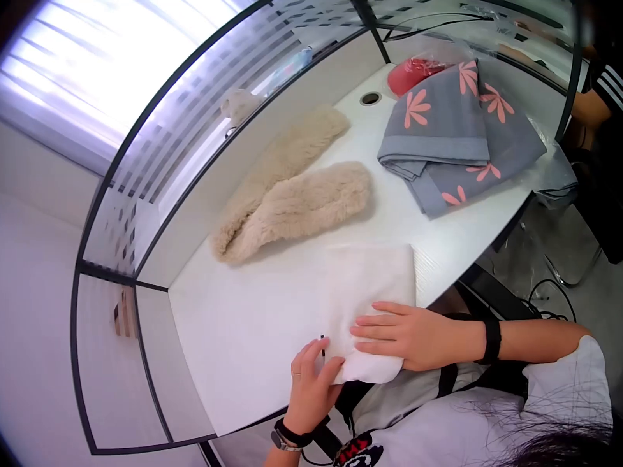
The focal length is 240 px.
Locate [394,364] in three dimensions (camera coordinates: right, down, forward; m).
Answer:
(0.111, 0.174, 0.271)

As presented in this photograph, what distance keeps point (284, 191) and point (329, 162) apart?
0.111 meters

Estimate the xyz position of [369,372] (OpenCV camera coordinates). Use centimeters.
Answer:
(8.0, 19.0, 28.1)

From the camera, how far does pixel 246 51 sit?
2.154 m

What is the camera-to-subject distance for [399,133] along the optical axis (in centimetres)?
38.8

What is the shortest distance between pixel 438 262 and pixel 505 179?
7.19 inches

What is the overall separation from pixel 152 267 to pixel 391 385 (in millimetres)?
872

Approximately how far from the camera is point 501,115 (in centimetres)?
27.7

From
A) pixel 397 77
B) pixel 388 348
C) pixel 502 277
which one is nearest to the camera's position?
pixel 388 348

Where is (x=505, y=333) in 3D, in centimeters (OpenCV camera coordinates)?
(25.1, 12.4, 21.3)

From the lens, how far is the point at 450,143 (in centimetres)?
33.5

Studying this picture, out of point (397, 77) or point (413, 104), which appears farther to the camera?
point (397, 77)

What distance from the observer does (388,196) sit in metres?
0.405

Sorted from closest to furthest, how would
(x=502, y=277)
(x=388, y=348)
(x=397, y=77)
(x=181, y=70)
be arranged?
(x=388, y=348), (x=181, y=70), (x=397, y=77), (x=502, y=277)

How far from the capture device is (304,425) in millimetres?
303

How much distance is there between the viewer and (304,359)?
1.082 ft

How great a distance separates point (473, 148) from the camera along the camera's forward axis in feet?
1.029

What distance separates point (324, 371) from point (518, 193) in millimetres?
416

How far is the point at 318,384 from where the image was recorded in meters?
0.307

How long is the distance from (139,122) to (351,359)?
57.6 cm

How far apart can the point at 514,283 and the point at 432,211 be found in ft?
2.734
